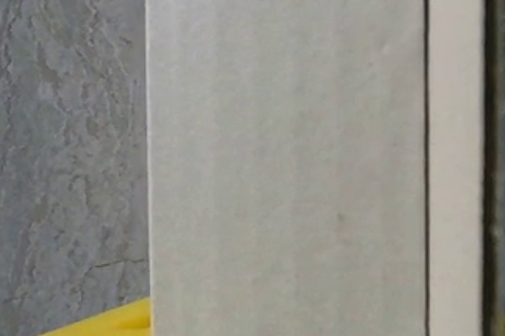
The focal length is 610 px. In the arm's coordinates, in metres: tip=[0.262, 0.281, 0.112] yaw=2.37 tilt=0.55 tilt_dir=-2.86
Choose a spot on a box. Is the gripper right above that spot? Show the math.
Box: pixel (297, 53)
Where the gripper would land: (290, 316)
Gap right in the image ≈ -0.009 m
Gap up in the image ≈ 0.037 m
Image right, in the arm's axes = (cos(yaw), sin(yaw)) = (cos(2.37), sin(2.37)) = (-0.717, 0.697)
Image up, in the arm's axes = (-sin(yaw), cos(yaw)) = (-0.697, -0.717)
Move = gap right × image right + gap up × image up = -0.009 × (-0.717, 0.697) + 0.037 × (-0.697, -0.717) = (-0.019, -0.033) m
Target = tip + move = (0.262, 0.281) + (-0.019, -0.033) = (0.243, 0.248) m
Length of the move = √((-0.019)² + (-0.033)²) = 0.038 m
Lined up (within 0.02 m)? 0.038 ≥ 0.02, so no
